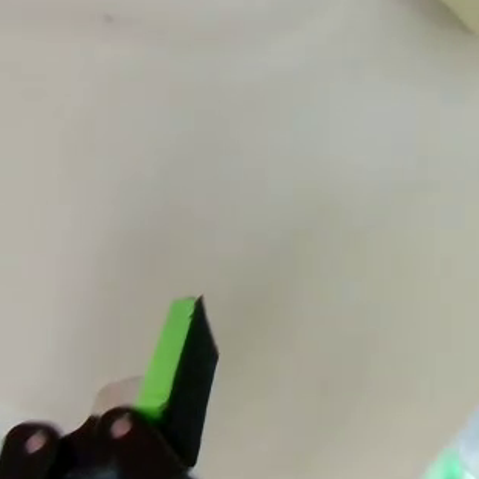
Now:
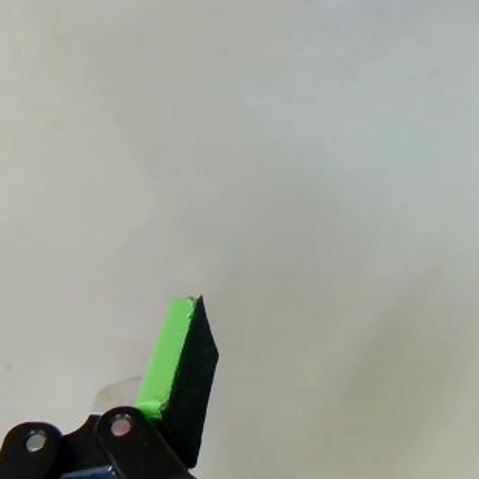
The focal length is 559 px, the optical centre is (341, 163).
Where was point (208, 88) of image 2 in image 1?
[143, 141]
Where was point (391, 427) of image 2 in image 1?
[256, 375]
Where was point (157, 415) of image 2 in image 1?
on the gripper
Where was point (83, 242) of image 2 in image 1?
[51, 241]
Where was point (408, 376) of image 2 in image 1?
[268, 342]
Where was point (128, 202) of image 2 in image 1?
[84, 216]
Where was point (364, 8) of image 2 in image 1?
[255, 92]
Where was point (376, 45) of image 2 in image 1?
[261, 120]
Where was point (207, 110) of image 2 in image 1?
[141, 156]
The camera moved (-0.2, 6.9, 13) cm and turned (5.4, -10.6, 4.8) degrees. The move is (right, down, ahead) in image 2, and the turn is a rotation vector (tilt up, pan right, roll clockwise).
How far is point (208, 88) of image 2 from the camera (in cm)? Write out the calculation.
Same point in image 1: (143, 141)
Lens distortion: too large to triangulate
Estimated depth ≈ 27.6 cm
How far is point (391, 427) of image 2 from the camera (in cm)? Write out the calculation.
Same point in image 1: (256, 375)
Lens distortion: too large to triangulate
Estimated depth ≈ 27.5 cm
